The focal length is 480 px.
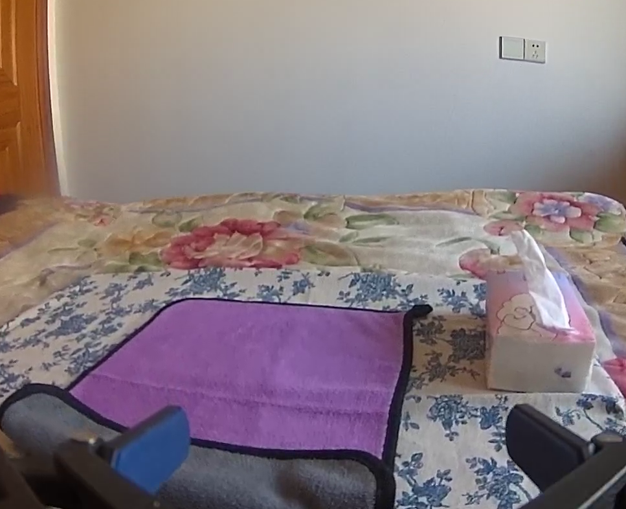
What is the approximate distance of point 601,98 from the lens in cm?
130.9

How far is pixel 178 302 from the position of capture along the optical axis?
50.0 centimetres

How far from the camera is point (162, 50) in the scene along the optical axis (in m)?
1.55

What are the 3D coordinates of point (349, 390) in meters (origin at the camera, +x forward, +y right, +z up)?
(0.330, 0.025, -0.096)

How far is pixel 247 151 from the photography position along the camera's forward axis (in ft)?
5.32

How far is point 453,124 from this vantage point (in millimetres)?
1456

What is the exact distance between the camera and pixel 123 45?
1.57 m

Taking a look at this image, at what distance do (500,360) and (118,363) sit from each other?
30.7 cm

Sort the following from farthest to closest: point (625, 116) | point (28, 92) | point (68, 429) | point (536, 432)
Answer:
point (28, 92)
point (625, 116)
point (68, 429)
point (536, 432)

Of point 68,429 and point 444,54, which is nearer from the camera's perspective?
point 68,429

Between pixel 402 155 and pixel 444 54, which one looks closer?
pixel 444 54

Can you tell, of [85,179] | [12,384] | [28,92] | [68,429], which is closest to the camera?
[68,429]

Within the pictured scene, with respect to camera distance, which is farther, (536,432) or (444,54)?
(444,54)

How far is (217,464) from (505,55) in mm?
1483

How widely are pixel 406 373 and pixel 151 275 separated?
0.37m

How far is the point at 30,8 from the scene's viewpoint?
142.2cm

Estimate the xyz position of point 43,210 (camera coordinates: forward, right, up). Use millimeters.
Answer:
(886, -564, 101)

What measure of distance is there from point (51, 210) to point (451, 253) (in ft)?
2.59

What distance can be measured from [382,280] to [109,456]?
459mm

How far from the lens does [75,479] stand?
70mm

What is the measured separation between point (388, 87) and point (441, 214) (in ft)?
2.64

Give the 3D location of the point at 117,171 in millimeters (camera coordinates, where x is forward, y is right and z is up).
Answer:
(1742, -760, 329)

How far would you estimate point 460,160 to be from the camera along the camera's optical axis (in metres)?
1.49
